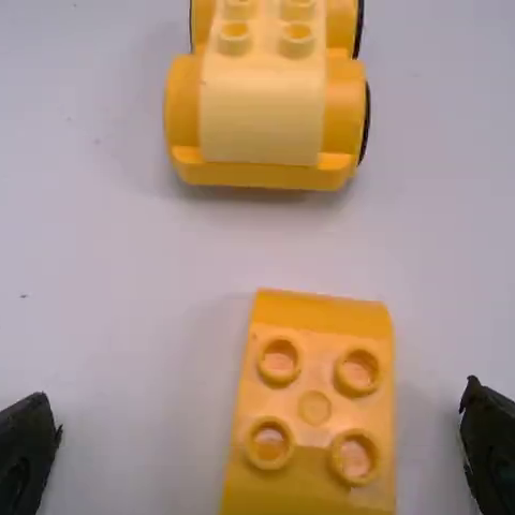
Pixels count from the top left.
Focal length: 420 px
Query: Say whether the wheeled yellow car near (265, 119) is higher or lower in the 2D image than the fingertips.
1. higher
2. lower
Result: 1.
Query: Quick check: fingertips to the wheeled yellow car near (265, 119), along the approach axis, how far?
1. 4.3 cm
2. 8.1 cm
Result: 1.
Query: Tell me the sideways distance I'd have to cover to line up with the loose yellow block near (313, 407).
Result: right by 1.1 cm
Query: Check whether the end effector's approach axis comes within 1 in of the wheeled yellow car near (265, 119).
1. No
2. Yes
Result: 1.
